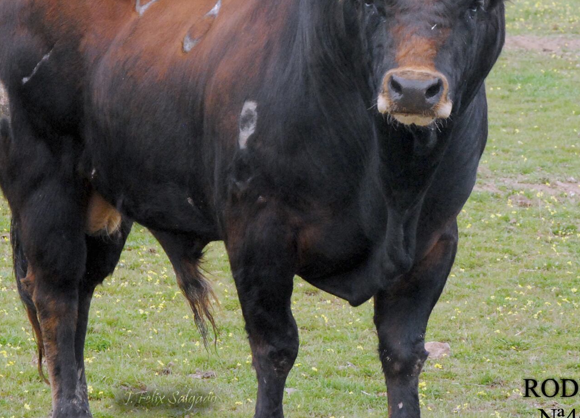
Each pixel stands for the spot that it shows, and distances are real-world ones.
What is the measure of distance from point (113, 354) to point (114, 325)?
1142 millimetres

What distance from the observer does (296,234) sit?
11.0 metres

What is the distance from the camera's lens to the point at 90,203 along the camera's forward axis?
1348 cm

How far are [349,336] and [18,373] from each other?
2792 mm

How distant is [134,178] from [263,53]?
4.71 feet

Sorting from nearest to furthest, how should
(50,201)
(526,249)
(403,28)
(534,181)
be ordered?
(403,28) < (50,201) < (526,249) < (534,181)

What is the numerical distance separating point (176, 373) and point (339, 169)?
14.7 feet

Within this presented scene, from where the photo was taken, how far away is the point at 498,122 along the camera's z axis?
28.5 m

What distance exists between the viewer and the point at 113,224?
13.8 m

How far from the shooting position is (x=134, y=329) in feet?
54.5

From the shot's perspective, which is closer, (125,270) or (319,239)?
(319,239)

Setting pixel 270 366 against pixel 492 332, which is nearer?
pixel 270 366

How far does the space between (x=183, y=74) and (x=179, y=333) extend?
189 inches

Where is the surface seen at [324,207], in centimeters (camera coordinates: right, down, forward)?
(16, -1, 1084)

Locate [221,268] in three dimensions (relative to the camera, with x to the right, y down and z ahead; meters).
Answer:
(-0.58, 0.50, 19.41)

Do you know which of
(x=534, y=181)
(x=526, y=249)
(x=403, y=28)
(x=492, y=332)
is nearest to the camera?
(x=403, y=28)

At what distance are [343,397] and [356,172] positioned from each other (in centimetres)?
361

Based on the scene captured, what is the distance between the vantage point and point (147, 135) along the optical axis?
481 inches

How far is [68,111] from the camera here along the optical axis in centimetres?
1305

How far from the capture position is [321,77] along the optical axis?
35.4ft

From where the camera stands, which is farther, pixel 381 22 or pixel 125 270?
pixel 125 270

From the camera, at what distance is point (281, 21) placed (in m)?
11.4

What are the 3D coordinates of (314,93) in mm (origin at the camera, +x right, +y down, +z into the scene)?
(114, -540, 10799)
